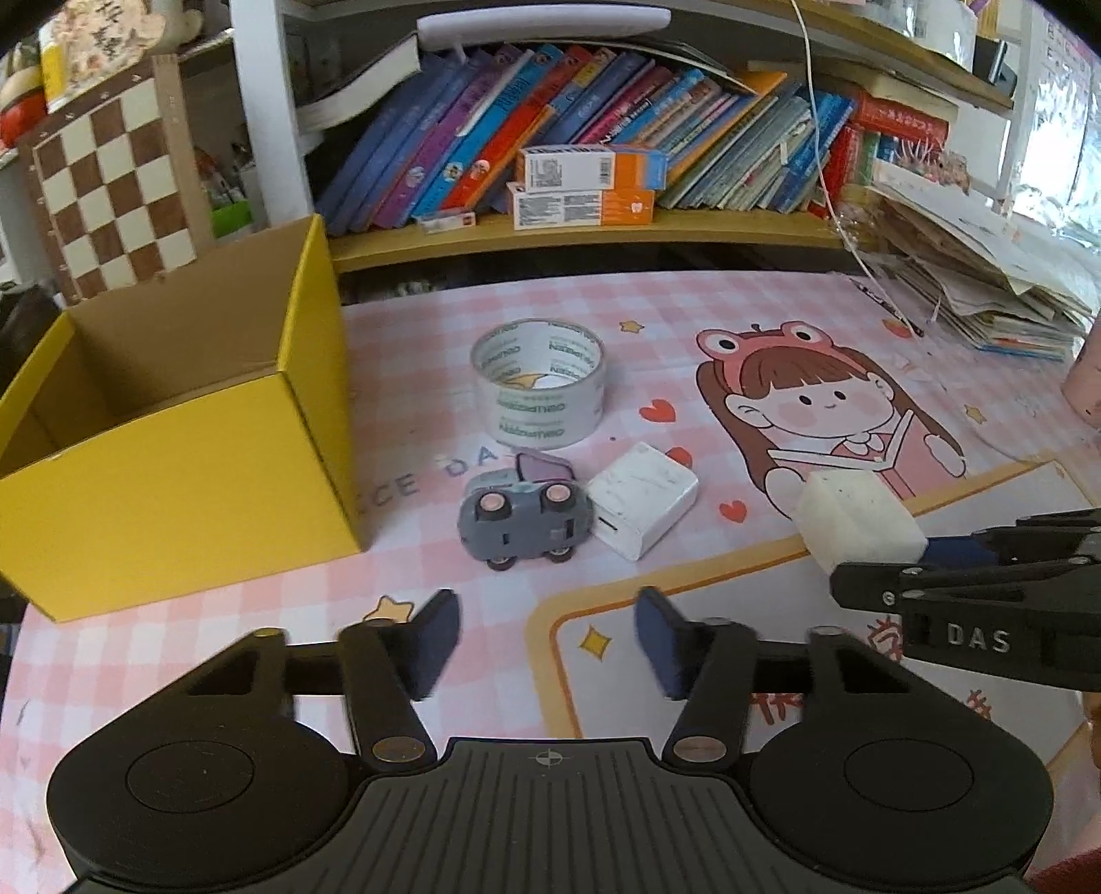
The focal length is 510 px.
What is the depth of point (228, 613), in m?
0.227
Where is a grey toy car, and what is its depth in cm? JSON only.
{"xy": [525, 521], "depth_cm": 23.4}
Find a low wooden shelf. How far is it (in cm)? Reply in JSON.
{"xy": [585, 231], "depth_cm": 47.2}
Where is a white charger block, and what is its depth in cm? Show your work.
Pixel: (642, 507)
Endpoints: (596, 537), (674, 460)
Apparent size = √((674 - 596)² + (537 - 460)²) = 110 px
Actual size ≈ 5.7 cm
Depth = focal length × actual size / apparent size = 510 × 5.7 / 110 = 26.4 cm
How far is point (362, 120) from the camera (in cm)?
40.8
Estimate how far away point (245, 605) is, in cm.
23.2
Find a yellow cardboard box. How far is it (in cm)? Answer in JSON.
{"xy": [173, 496], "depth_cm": 18.5}
